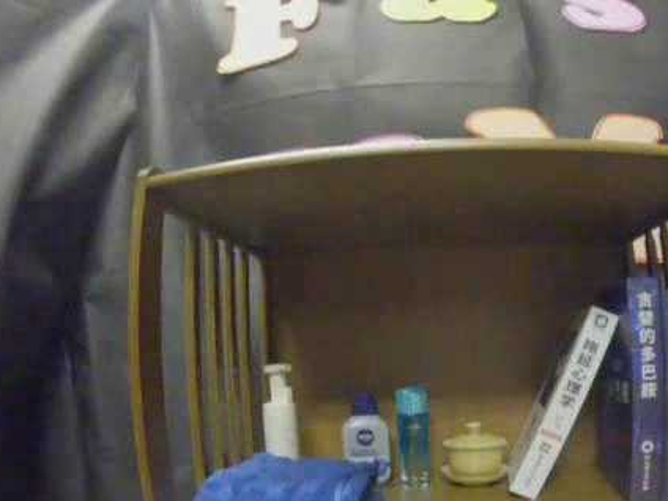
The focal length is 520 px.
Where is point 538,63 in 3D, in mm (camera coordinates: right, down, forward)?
(373, -456, 924)

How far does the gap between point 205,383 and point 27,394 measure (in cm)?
37.5

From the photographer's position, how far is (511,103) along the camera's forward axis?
899mm

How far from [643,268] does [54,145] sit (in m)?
0.977

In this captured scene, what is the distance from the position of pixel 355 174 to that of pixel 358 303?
1.037 feet

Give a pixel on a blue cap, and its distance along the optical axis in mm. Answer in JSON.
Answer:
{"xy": [366, 432], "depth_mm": 624}

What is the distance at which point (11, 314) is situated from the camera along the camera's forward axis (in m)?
0.669

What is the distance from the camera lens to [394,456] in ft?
2.112

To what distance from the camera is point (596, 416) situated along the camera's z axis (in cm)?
61.0

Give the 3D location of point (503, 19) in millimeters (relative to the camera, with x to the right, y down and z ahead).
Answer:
(321, -600, 977)

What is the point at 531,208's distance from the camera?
0.572 metres

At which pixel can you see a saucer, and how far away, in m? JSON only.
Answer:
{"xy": [478, 454], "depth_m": 0.555}

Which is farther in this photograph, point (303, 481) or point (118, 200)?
point (118, 200)

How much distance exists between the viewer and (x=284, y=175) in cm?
47.5

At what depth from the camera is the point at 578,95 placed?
886 millimetres

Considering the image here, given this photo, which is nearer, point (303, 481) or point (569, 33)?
point (303, 481)

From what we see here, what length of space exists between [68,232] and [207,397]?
1.626ft

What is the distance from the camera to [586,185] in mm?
485

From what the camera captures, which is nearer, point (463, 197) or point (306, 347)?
point (463, 197)
